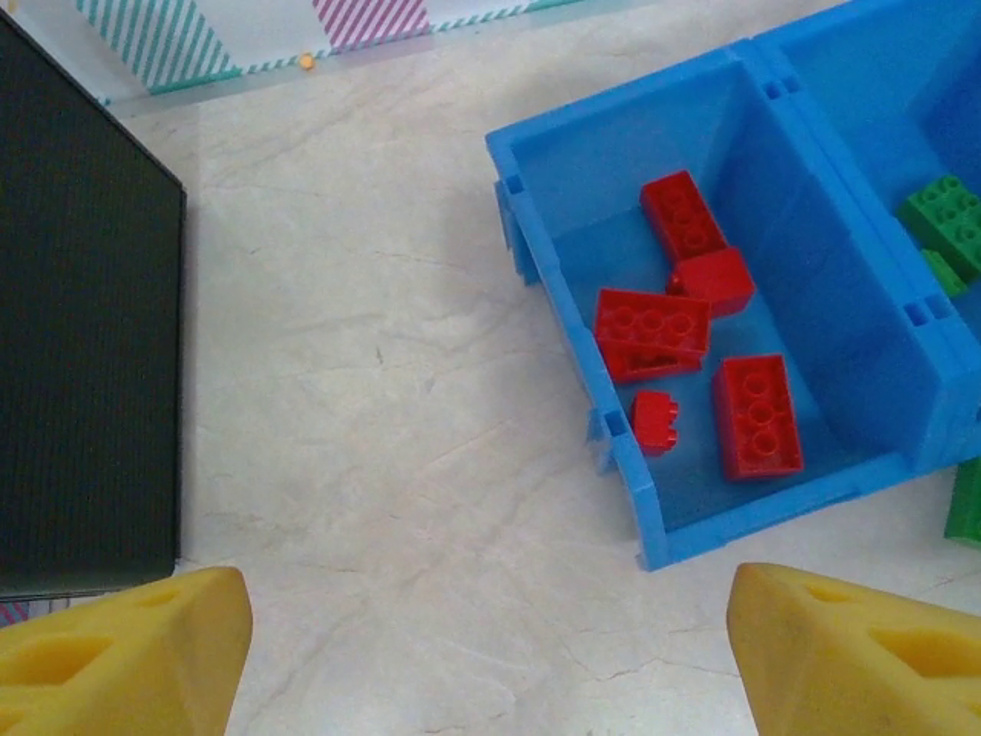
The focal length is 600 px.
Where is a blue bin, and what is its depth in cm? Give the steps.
Location: (880, 351)
Edges: (718, 51), (875, 490)
Apparent size = sqrt((875 - 718)**2 + (490 - 51)**2) = 466 px
Physical size ~ 24.2 cm
Distance = focal length * physical size / apparent size = 600 * 24.2 / 466 = 31.2 cm
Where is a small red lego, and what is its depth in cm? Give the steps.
Location: (652, 410)
Edges: (652, 454), (655, 391)
Apparent size = sqrt((655 - 652)**2 + (454 - 391)**2) = 63 px
Physical size ~ 3.6 cm
Distance = focal length * physical size / apparent size = 600 * 3.6 / 63 = 34.3 cm
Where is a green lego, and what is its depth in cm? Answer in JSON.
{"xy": [941, 215], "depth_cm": 36.6}
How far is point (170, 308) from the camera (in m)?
0.415
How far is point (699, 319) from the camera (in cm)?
35.0
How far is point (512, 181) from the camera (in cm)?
31.5
